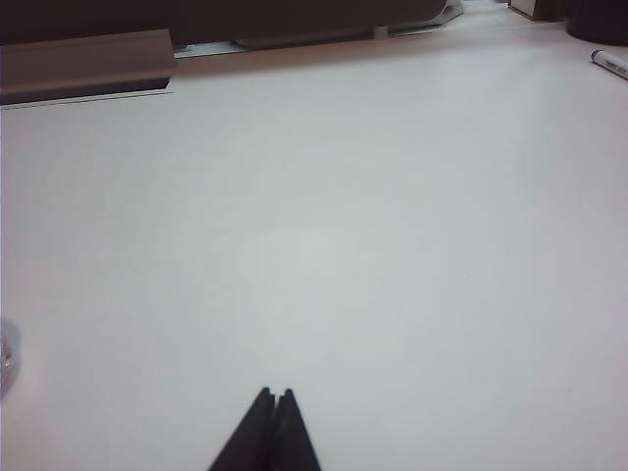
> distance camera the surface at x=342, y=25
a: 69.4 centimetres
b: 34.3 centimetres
a
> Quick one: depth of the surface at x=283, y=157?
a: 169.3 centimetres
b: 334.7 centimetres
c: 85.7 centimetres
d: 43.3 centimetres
d
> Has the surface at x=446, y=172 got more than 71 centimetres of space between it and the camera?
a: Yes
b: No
b
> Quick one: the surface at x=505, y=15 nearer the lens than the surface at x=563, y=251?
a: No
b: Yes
a
